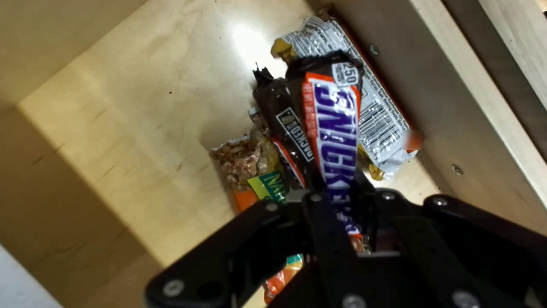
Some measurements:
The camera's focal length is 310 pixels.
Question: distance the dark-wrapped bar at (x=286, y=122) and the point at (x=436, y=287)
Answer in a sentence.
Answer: It's about 13 cm.

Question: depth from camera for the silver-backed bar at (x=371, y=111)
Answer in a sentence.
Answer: It's roughly 21 cm from the lens.

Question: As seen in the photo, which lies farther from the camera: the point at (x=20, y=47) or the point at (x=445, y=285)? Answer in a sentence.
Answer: I'd go with the point at (x=20, y=47).

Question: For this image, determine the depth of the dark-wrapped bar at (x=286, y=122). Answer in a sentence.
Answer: It's roughly 19 cm from the lens.

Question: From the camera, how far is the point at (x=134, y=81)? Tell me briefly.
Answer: 22 cm.

